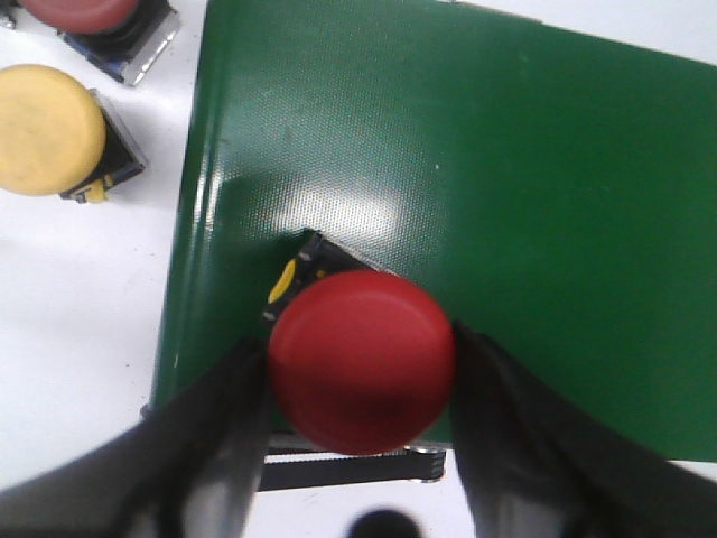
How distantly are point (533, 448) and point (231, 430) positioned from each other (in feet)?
0.155

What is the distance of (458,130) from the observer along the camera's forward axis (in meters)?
0.189

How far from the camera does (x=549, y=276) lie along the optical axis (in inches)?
7.90

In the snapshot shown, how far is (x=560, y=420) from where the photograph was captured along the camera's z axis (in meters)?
0.083

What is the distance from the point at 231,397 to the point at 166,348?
0.098 metres

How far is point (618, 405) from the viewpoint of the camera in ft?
0.689

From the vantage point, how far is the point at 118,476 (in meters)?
0.066

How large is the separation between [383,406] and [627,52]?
0.523 ft

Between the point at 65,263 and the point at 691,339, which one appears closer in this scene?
the point at 691,339

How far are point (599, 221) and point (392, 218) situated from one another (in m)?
0.078

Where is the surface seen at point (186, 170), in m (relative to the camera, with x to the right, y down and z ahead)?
(-0.056, -0.024, 0.179)

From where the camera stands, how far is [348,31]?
0.179 meters

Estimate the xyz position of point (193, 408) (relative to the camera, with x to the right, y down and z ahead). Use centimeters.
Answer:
(-2.6, 2.6, 8.7)

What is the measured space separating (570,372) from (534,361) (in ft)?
0.050

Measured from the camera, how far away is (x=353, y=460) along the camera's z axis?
21.7 centimetres

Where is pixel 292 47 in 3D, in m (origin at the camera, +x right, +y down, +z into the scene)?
(-0.021, -0.063, 0.176)

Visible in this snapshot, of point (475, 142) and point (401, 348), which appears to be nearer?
point (401, 348)

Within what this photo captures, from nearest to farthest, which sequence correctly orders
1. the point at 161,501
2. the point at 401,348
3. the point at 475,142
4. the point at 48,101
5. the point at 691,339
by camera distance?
1. the point at 161,501
2. the point at 401,348
3. the point at 48,101
4. the point at 475,142
5. the point at 691,339

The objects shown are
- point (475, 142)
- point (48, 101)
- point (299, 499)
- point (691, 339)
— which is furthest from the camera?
point (299, 499)

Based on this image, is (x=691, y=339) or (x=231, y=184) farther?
(x=691, y=339)

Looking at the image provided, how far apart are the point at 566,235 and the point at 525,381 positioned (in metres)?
0.117

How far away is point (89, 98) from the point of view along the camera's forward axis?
16.4cm

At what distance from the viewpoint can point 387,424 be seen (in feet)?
0.381
